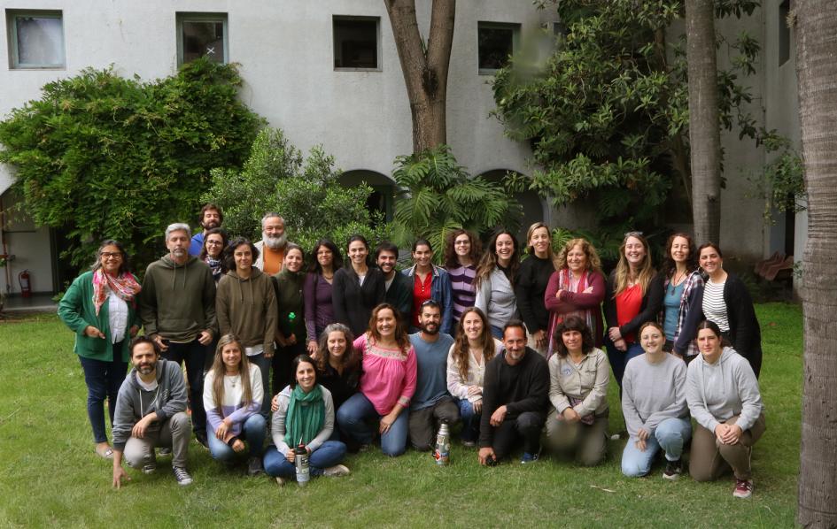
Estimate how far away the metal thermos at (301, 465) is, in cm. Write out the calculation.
Opposite edges: (300, 444), (303, 485)
Physical size across the view ≈ 30.6 cm
Size in the image = √((303 − 300)² + (485 − 444)²) = 41 px
Focal length ≈ 800 px
Depth = focal length × physical size / size in the image = 800 × 30.6 / 41 = 597.1 cm
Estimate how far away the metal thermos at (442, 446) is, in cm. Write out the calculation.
Opposite edges: (443, 422), (440, 465)
Physical size across the view ≈ 33.5 cm
Size in the image = √((443 − 440)² + (465 − 422)²) = 43 px
Depth = focal length × physical size / size in the image = 800 × 33.5 / 43 = 623.3 cm
